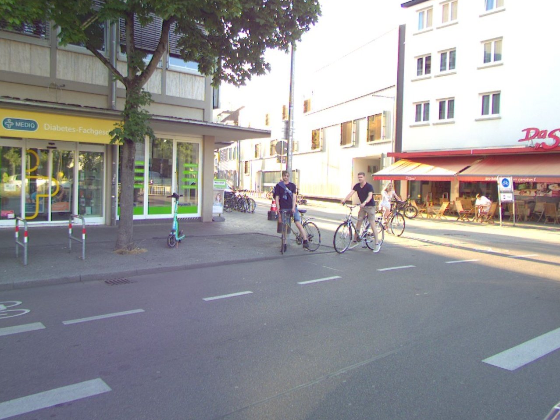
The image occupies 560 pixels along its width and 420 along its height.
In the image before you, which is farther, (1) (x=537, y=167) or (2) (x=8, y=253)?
(1) (x=537, y=167)

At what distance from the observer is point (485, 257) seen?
10281 mm

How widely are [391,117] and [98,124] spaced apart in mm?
23339

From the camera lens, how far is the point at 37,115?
995cm

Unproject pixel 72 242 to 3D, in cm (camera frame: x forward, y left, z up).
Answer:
(958, 482, -74)

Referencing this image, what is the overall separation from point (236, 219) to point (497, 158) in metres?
15.6

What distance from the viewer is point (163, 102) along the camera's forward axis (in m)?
14.2

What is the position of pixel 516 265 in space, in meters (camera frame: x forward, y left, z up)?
(9.31, -4.55, -1.02)

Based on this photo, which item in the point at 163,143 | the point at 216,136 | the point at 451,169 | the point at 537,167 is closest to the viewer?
the point at 216,136

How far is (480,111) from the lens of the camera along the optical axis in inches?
1028

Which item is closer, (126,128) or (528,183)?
(126,128)

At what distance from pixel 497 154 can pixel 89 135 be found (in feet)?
71.9

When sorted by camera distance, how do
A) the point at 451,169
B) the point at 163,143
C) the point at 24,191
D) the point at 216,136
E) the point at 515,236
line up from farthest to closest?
the point at 451,169, the point at 163,143, the point at 216,136, the point at 515,236, the point at 24,191

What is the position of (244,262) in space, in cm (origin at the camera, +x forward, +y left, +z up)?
(882, 75, -101)

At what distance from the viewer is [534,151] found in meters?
24.2

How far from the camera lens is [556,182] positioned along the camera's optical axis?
23.3 metres

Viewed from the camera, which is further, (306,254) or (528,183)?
(528,183)

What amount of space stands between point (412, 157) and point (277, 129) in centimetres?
1900

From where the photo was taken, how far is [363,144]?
33.8m

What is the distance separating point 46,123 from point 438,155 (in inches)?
911

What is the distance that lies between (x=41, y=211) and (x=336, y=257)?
10461 millimetres

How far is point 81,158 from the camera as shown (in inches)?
497

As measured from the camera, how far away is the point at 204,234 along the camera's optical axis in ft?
39.9
